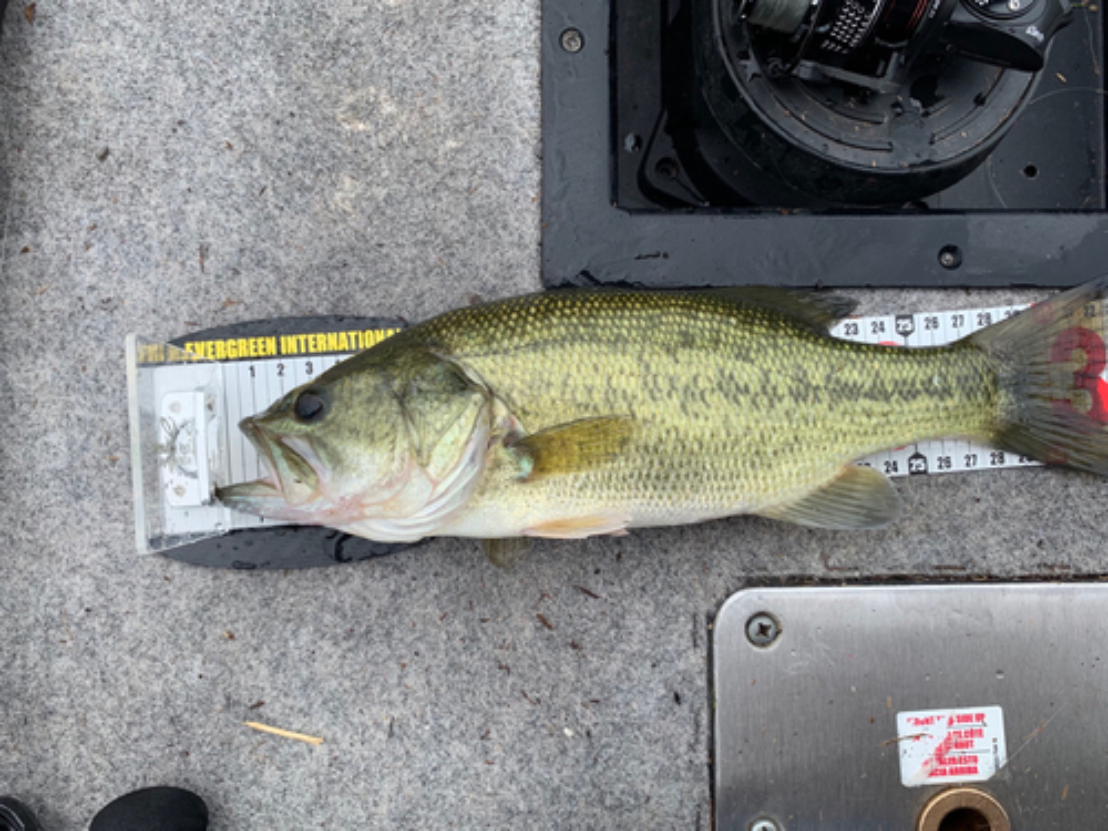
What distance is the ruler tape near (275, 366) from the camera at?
37.7 centimeters
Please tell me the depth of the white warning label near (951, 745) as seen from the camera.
37.9 centimeters
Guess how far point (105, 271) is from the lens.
38.7 centimeters
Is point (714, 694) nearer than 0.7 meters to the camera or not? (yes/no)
Yes
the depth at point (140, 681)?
37.8 centimeters
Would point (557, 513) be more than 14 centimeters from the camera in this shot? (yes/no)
Yes
